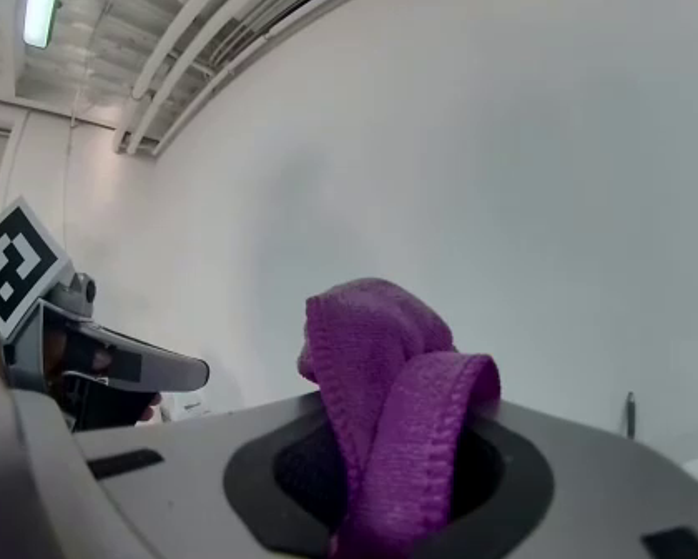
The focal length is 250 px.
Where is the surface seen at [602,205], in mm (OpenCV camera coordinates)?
(640, -182, 429)

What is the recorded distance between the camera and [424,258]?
727 millimetres

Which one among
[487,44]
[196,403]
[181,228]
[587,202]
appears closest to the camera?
[587,202]

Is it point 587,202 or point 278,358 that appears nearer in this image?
point 587,202

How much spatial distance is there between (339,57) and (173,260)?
1.728m

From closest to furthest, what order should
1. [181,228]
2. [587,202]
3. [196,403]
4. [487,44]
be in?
[587,202] < [487,44] < [196,403] < [181,228]

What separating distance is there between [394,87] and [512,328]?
90.3 centimetres

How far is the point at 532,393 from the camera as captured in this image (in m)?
0.554

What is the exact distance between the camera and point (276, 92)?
1.119 meters

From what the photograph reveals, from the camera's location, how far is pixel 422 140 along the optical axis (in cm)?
71.0

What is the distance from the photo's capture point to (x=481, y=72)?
22.77 inches

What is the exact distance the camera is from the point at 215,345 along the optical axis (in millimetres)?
1441

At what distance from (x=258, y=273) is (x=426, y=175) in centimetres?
85.9

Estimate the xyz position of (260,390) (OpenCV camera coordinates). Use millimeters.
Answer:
(-457, 556, 1226)

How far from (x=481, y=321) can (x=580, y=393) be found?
1.159 ft

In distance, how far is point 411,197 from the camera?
0.743 m

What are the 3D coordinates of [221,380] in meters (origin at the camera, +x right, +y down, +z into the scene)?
(-0.772, 0.602, 1.434)

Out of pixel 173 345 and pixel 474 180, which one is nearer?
pixel 474 180

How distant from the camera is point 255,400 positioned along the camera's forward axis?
1263mm

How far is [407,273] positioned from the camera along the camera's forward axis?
759mm

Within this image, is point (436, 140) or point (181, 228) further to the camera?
point (181, 228)

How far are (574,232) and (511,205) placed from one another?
185 mm

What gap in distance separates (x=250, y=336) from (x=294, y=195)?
0.718m
